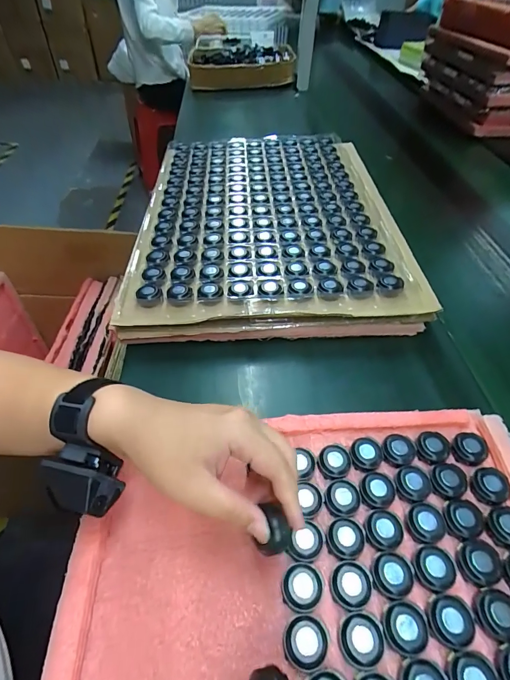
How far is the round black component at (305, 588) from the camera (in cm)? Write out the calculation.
Endpoints: (302, 563), (302, 612)
True size ≈ 3.6 cm
Size in the image = 612 − 563 = 49 px
Focal length ≈ 350 px
Distance from the camera = focal length × true size / size in the image = 350 × 3.6 / 49 = 25.7 cm
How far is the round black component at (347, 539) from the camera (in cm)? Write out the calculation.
Endpoints: (345, 518), (345, 560)
True size ≈ 3.3 cm
Size in the image = 560 − 518 = 42 px
Distance from the camera = focal length × true size / size in the image = 350 × 3.3 / 42 = 27.5 cm
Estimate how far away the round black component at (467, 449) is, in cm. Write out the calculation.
Endpoints: (451, 449), (488, 449)
True size ≈ 3.4 cm
Size in the image = 488 − 451 = 37 px
Distance from the camera = focal length × true size / size in the image = 350 × 3.4 / 37 = 32.2 cm
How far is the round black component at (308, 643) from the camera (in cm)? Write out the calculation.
Endpoints: (307, 615), (307, 672)
True size ≈ 3.8 cm
Size in the image = 672 − 615 = 57 px
Distance from the camera = focal length × true size / size in the image = 350 × 3.8 / 57 = 23.3 cm
